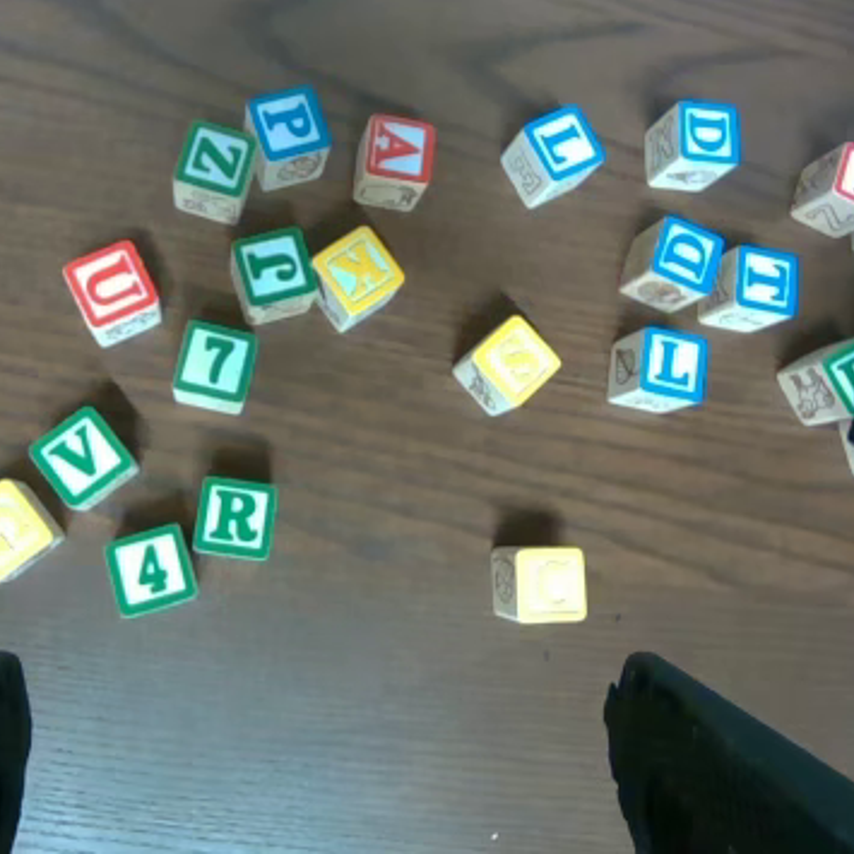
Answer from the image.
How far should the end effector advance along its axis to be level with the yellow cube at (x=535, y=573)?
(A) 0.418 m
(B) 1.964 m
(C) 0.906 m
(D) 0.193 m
D
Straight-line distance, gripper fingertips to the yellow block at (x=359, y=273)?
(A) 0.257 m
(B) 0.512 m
A
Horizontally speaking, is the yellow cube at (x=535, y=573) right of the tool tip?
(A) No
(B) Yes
B
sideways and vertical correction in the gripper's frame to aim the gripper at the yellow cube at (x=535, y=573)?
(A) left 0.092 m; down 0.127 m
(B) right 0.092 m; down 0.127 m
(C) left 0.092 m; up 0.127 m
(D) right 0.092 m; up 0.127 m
B
